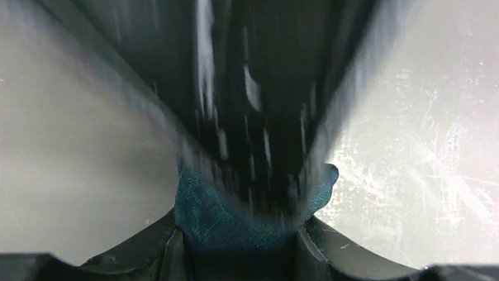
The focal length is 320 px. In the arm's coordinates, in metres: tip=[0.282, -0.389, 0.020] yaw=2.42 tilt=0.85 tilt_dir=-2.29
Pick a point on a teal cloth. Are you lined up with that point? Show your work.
Teal cloth: pixel (240, 253)
Spot straight below the gripper: (240, 199)
Error right in the image ≈ 0.001 m
Error up in the image ≈ -0.011 m
Image right, in the arm's axes = (cos(yaw), sin(yaw)) = (cos(2.42), sin(2.42)) = (-0.751, 0.661)
Image up, in the arm's axes = (-sin(yaw), cos(yaw)) = (-0.661, -0.751)
Move = error right · image right + error up · image up = 0.001 · (-0.751, 0.661) + (-0.011) · (-0.661, -0.751) = (0.007, 0.009) m
Goal = tip + move = (0.282, -0.389) + (0.007, 0.009) = (0.289, -0.380) m
Distance to move = √(0.007² + 0.009²) = 0.011 m
Lined up (within 0.02 m)? 0.011 < 0.02, so yes
